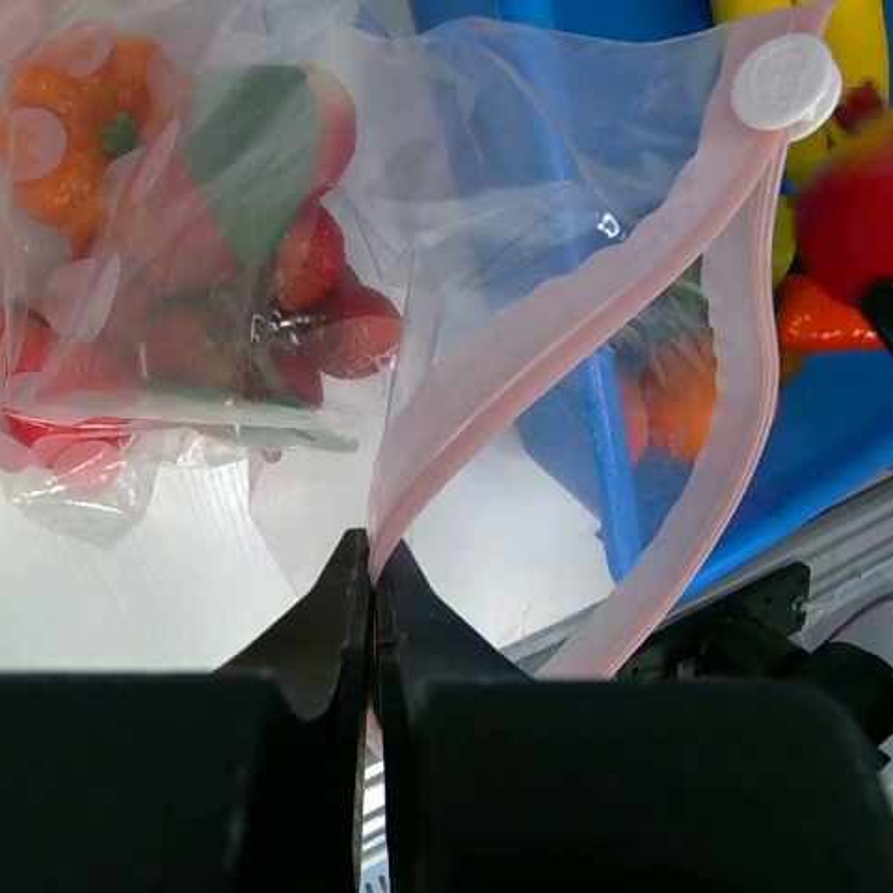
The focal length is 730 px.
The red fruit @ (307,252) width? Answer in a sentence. It measures about 24 mm.
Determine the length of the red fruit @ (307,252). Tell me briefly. Roughly 34 mm at its longest.
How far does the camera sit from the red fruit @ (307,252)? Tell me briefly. 255 mm.
